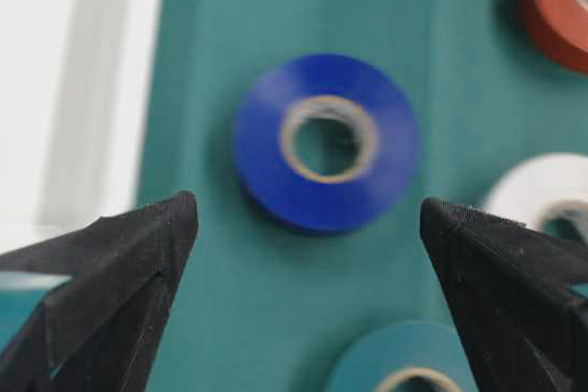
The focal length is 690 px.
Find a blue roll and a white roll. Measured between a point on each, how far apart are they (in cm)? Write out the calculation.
Blue roll: pixel (339, 88), depth: about 28.1 cm
White roll: pixel (573, 186), depth: about 28.1 cm
Offset in the image plane: about 10.4 cm
Depth offset = 28.1 - 28.1 = 0.0 cm
Straight-line distance = sqrt(offset in the image plane^2 + depth offset^2) = sqrt(10.4^2 + 0.0^2) = 10.4 cm
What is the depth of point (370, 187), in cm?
27.2
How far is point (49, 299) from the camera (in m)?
0.098
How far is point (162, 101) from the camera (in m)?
0.288
